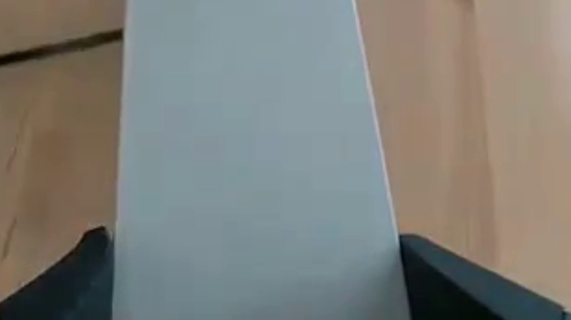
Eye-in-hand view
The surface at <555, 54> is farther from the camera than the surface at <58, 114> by 2.5 inches.
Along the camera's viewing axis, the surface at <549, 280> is 9.5 inches out.
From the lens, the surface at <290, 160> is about 4.1 inches away.
